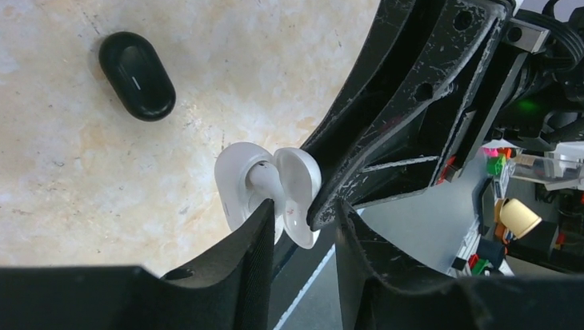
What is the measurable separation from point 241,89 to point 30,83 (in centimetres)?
16.4

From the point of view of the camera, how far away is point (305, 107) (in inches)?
15.65

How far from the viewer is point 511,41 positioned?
0.147m

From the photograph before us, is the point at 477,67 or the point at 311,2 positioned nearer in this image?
the point at 477,67

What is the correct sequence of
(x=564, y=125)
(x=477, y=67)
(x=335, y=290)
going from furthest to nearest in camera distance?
(x=335, y=290)
(x=564, y=125)
(x=477, y=67)

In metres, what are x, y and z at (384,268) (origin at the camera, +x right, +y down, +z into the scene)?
(0.021, 0.024, 0.077)

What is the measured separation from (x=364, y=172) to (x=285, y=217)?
4.5cm

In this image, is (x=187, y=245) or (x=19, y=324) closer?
(x=19, y=324)

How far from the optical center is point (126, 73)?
9.71 inches

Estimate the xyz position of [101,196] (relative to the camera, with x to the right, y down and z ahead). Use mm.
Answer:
(-148, 24, 272)

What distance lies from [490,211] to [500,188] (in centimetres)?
6.4

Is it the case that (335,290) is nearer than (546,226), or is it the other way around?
(335,290)

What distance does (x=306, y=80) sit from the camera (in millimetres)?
391

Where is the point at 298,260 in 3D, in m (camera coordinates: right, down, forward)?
(0.008, 0.119, 0.428)

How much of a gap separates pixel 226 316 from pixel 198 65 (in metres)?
0.281

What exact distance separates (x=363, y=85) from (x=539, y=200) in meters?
5.607

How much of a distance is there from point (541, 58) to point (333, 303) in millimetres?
411

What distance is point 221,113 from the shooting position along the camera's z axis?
0.328m

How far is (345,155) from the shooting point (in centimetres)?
16.2

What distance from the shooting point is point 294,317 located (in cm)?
44.6

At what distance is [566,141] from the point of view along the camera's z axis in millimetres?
272

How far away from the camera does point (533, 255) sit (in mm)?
3698

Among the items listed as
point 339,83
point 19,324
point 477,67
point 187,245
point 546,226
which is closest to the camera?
point 19,324
